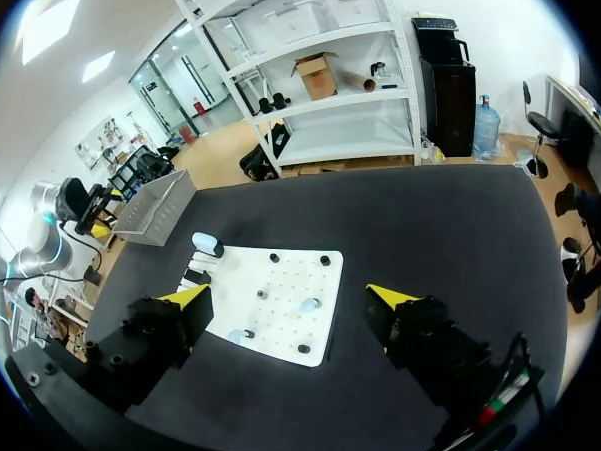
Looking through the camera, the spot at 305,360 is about 215 mm away.
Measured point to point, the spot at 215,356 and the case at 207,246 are 186 mm apart.
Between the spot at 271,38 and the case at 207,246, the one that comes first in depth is the case at 207,246.
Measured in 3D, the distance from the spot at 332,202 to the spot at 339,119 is 1617 mm.
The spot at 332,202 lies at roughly 363 mm from the camera.
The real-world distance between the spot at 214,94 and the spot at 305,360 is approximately 4129 mm.
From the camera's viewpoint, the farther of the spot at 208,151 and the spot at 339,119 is the spot at 208,151.
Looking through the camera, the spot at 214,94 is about 3077 mm away.
